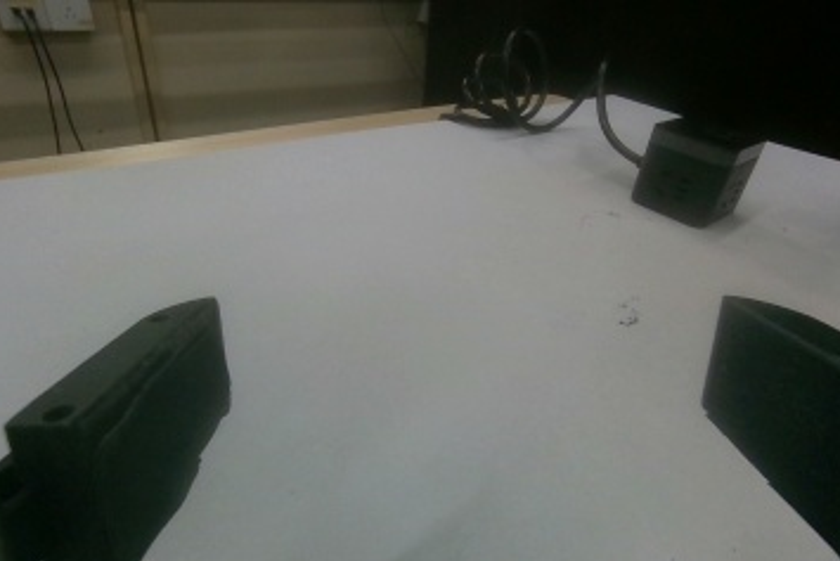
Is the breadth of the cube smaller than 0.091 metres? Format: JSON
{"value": true}
